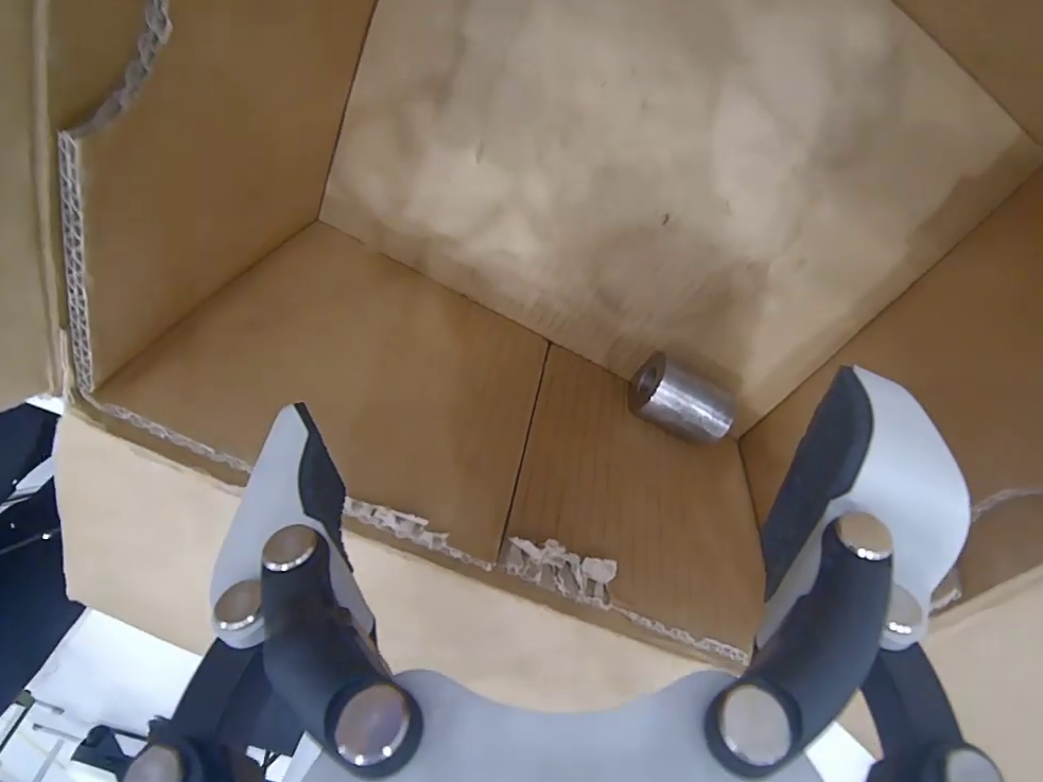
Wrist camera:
> Judging from the image, how far is the cardboard box seen at [223, 56] from the small metal cylinder seen at [681, 412]? (Unit: centimetres) Just the number.
24.2
> Find the true width of the small metal cylinder. (Unit: centimetres) Just the number.
3.6
> hey which is further back, the cardboard box or the small metal cylinder
small metal cylinder
> The small metal cylinder length? (Unit: centimetres) Just the number.
6.2
